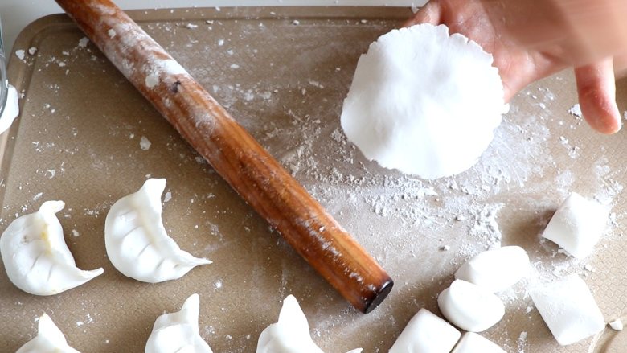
How far is the round dough piece from where the picture was taken in meters? Round it. -> 0.52m
How far is the crescent-shaped dumpling @ (145, 238) from where the picture was taken in meters? Round it. -> 0.52m
How far is the surface at (248, 81) from where the picture was taken in meters? Round it. -> 0.58m
How far is the surface at (534, 302) from where the picture was taken in meters? Round it. -> 0.54m
How far is the surface at (39, 190) from where the picture was taken in meters? Round it. -> 0.55m
How far is the surface at (6, 186) from where the picture was taken in meters? Round it. -> 0.55m
Any idea how far the crescent-shaped dumpling @ (145, 238) is from the round dough piece @ (424, 101) in meters? Round it. -> 0.16m
